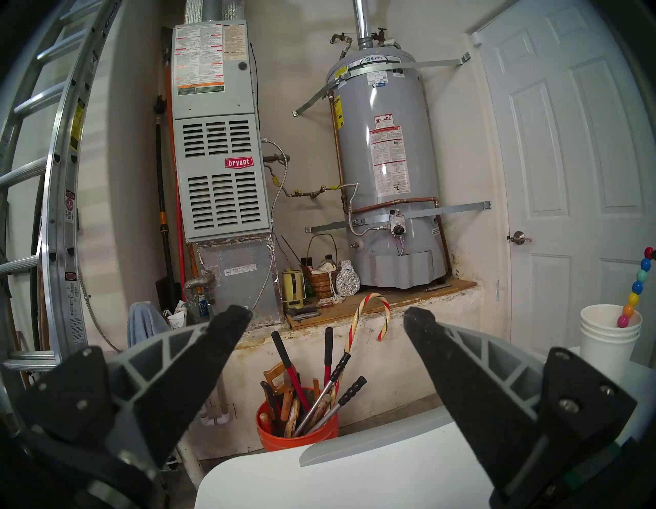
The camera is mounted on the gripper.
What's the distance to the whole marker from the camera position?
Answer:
can't see any whole marker
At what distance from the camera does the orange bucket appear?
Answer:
0.929 m
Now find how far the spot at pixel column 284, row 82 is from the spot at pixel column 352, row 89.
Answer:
0.684 m
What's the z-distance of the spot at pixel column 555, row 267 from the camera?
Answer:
1.008 m
